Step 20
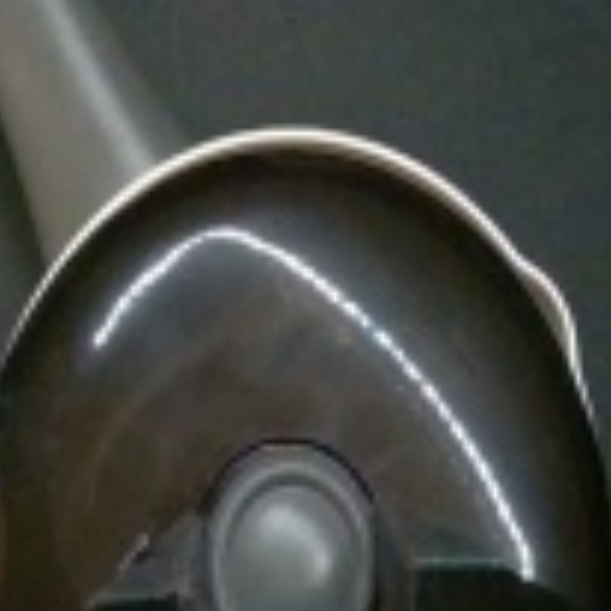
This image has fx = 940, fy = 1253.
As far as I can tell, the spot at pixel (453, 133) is 20.2 cm from the camera.
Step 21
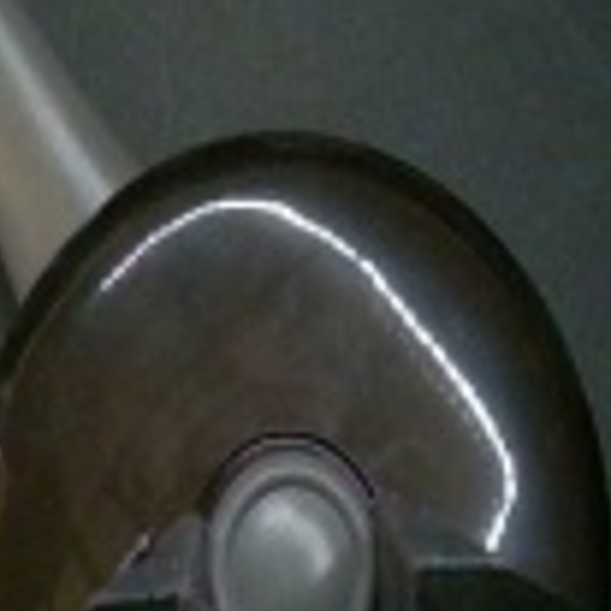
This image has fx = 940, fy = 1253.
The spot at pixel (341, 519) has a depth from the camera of 12.3 cm.
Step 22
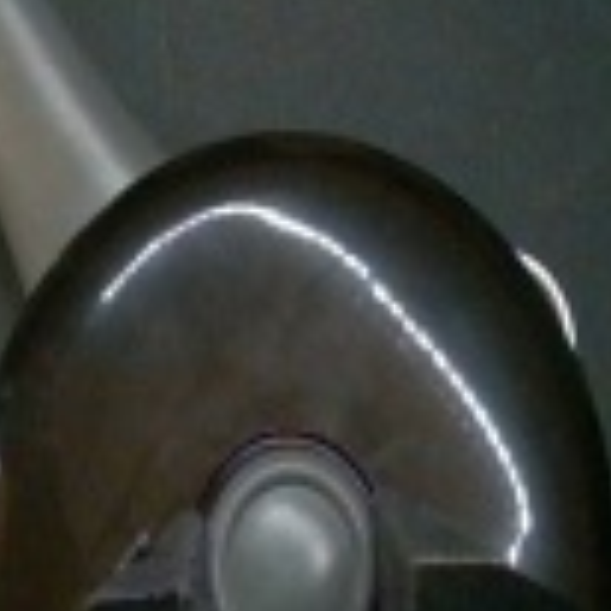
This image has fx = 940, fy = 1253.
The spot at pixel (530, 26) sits 19.9 cm from the camera.
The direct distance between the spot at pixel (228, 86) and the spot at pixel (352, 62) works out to 2.6 cm.
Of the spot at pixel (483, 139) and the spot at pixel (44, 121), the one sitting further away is the spot at pixel (483, 139).
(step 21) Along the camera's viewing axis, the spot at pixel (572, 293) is 19.7 cm out.
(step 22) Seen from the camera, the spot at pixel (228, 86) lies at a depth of 19.7 cm.
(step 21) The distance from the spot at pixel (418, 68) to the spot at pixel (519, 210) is 3.1 cm.
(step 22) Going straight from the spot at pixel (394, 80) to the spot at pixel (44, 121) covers 7.3 cm.
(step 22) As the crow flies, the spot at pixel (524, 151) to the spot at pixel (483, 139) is 0.9 cm.
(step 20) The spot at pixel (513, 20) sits 20.6 cm from the camera.
